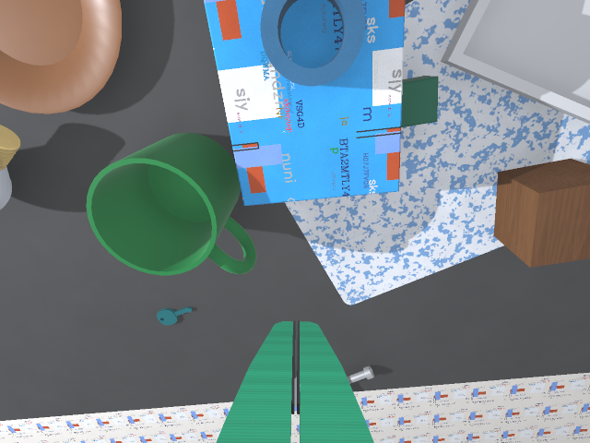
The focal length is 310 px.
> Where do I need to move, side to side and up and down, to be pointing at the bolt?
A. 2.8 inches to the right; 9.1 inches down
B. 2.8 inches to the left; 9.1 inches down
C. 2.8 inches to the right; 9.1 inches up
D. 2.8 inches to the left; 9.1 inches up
A.
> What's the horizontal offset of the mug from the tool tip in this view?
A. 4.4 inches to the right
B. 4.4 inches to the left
B.
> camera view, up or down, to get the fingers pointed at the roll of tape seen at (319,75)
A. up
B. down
A.
